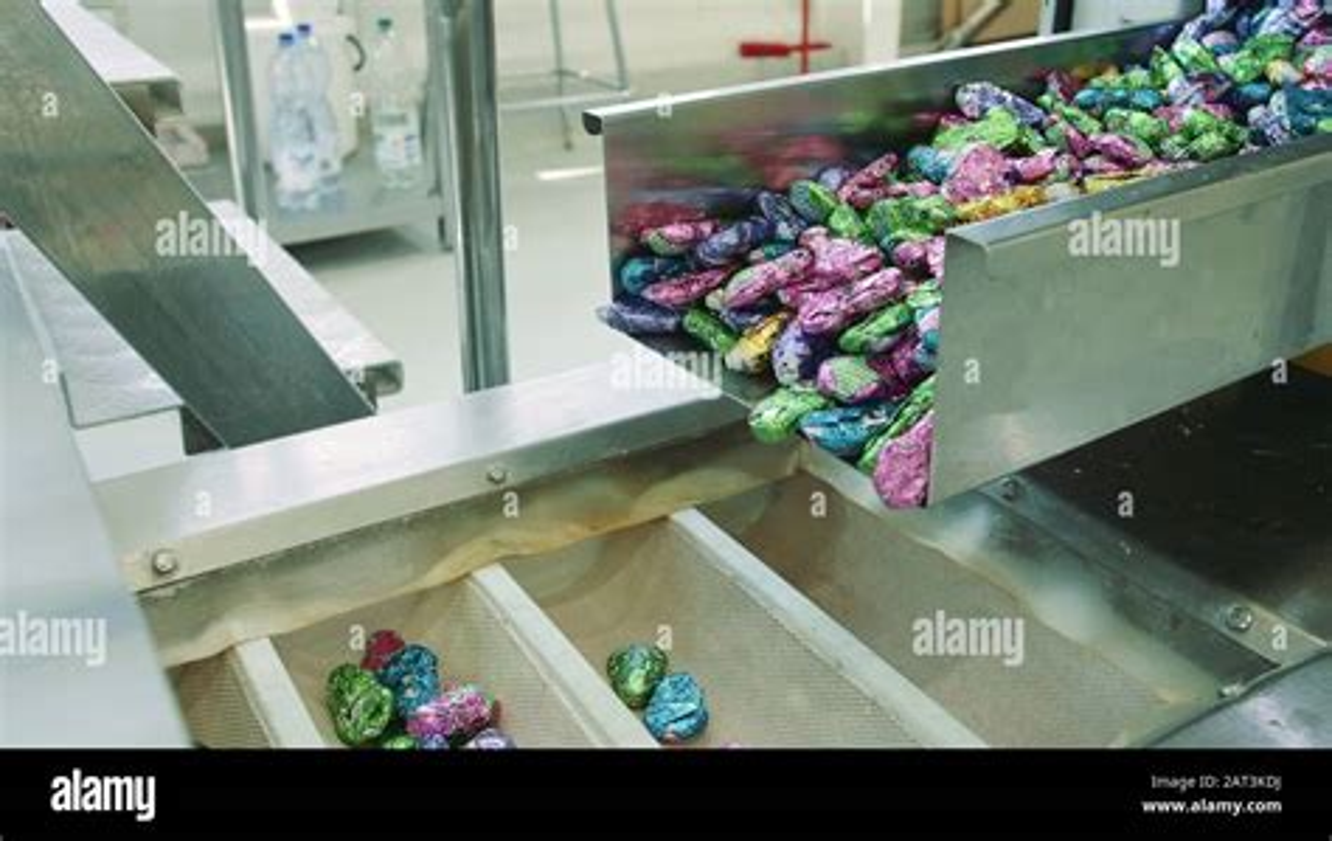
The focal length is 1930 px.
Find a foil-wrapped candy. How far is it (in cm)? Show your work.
Location: (850, 302)
Opposite edges: (802, 324), (903, 279)
Size in pixels = sqrt((903 - 802)^2 + (324 - 279)^2) = 111 px
Physical size ≈ 4.6 cm
Distance = focal length * physical size / size in pixels = 1930 * 4.6 / 111 = 80.0 cm
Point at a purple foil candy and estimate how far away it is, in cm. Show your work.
Location: (906, 468)
Opposite edges: (892, 507), (925, 414)
Size in pixels = sqrt((925 - 892)^2 + (507 - 414)^2) = 99 px
Physical size ≈ 3.6 cm
Distance = focal length * physical size / size in pixels = 1930 * 3.6 / 99 = 70.2 cm
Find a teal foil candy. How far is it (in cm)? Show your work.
Location: (847, 428)
Opposite edges: (802, 434), (892, 417)
Size in pixels = sqrt((892 - 802)^2 + (434 - 417)^2) = 92 px
Physical size ≈ 3.6 cm
Distance = focal length * physical size / size in pixels = 1930 * 3.6 / 92 = 75.5 cm
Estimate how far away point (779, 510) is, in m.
0.93
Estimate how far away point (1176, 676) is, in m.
0.75
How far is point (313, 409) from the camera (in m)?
0.95
